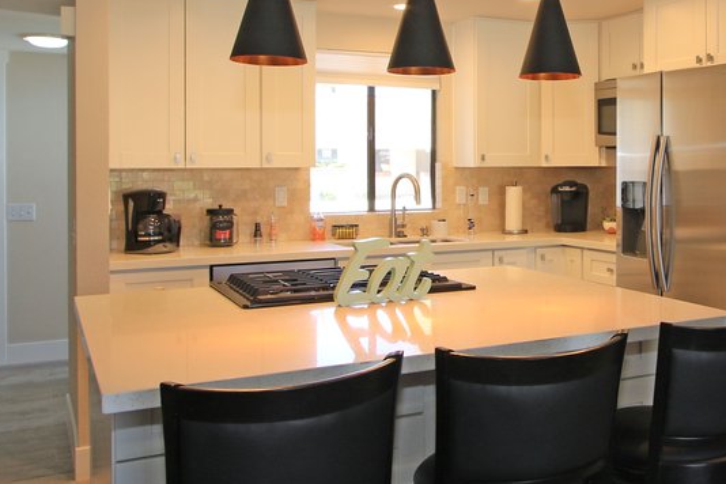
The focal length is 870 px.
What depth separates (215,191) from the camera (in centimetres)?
523

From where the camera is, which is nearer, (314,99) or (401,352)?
(401,352)

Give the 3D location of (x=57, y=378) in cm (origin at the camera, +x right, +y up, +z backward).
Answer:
(-189, -85, -621)

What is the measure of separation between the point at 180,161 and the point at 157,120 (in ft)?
0.79

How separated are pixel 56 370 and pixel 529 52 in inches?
191

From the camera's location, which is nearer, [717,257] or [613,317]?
[613,317]

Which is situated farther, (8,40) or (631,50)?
(8,40)

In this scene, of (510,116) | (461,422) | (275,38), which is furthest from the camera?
(510,116)

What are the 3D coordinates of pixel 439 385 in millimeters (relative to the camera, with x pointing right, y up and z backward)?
(168, -295, -1849)

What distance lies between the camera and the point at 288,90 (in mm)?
5002

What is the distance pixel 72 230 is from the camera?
4491 millimetres

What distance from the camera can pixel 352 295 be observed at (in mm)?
2825

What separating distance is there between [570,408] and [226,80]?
3.45 meters

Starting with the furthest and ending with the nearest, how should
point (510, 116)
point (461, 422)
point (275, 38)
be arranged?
point (510, 116) > point (275, 38) > point (461, 422)

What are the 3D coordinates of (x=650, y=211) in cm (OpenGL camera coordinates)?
(133, 14, -387)

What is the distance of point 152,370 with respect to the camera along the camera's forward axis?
206 cm

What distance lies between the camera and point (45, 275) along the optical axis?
6.67m

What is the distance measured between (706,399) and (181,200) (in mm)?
3692

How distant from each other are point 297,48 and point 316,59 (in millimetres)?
3066

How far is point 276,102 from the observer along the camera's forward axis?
16.4 ft

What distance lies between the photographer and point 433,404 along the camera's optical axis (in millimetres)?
2541

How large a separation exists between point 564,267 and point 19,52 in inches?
159

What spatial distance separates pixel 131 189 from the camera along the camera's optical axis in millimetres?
5061
